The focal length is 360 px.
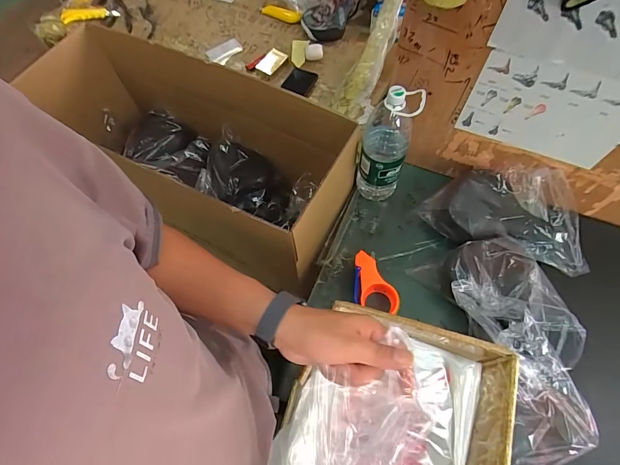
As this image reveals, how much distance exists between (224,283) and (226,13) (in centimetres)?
110.0

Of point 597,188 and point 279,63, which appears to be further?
point 279,63

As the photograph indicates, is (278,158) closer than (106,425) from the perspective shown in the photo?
No

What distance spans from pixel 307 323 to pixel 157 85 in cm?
96.5

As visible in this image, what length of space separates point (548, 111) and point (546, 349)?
0.44 m

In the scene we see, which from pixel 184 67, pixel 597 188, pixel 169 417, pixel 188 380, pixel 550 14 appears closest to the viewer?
pixel 169 417

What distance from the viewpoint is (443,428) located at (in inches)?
24.03

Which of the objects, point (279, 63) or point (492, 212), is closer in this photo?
point (492, 212)

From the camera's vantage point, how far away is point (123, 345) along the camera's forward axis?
209 millimetres

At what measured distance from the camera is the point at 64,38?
43.61 inches

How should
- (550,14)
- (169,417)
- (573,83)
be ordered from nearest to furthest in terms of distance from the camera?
(169,417)
(550,14)
(573,83)

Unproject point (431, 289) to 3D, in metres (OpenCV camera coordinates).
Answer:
(0.283, 0.132, 0.829)

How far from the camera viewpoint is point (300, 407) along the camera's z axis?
0.65m

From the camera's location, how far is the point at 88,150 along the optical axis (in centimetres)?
25.9

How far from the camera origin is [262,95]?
2.814 ft

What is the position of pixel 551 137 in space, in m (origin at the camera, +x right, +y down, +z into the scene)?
(0.485, -0.191, 0.717)

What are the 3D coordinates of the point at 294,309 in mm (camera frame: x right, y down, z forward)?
(-17, 82, 384)

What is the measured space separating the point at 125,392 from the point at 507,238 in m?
0.76

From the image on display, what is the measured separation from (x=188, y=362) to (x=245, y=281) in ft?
0.46

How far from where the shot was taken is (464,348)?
626 millimetres

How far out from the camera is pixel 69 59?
113.9cm

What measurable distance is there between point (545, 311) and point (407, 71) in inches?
21.22

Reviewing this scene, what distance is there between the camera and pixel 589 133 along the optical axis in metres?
0.68
